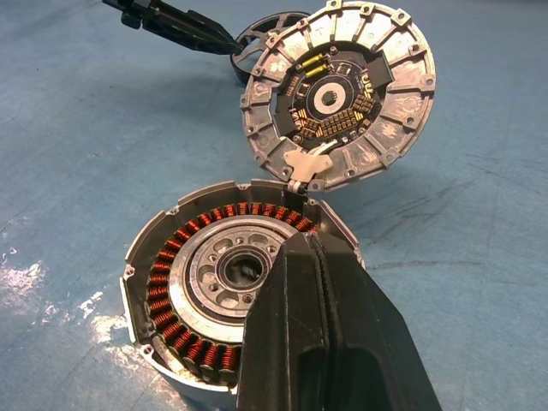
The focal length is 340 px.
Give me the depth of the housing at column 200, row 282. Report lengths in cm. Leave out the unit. 13.6
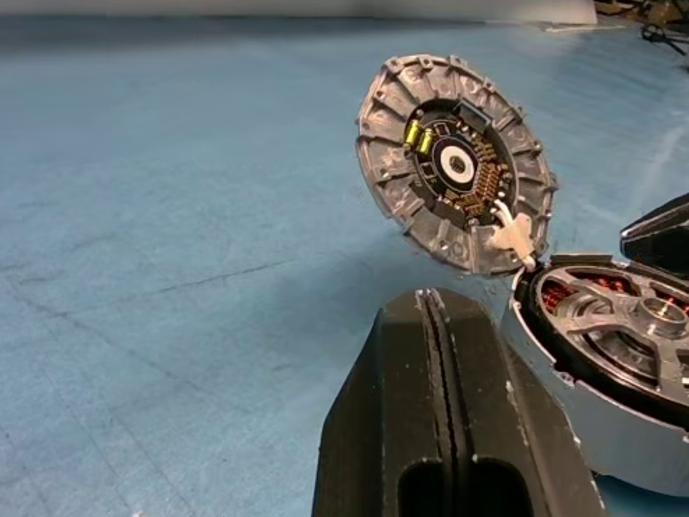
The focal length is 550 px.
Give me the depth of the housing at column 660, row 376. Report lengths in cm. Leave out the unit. 15.6
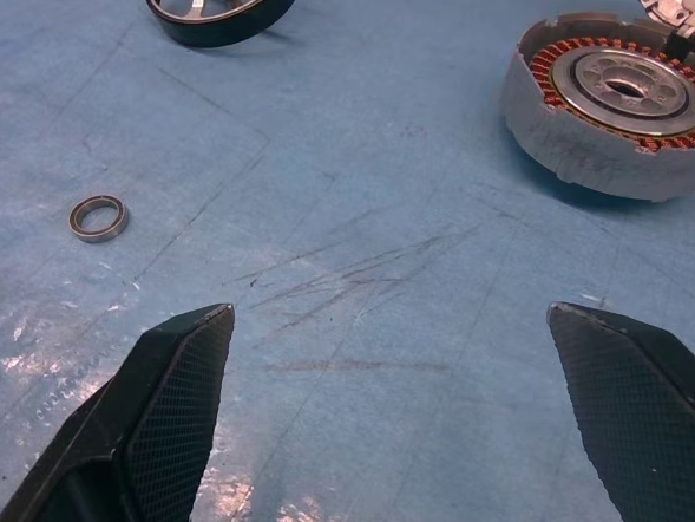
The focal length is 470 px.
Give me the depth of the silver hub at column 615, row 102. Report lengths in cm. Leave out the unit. 19.7
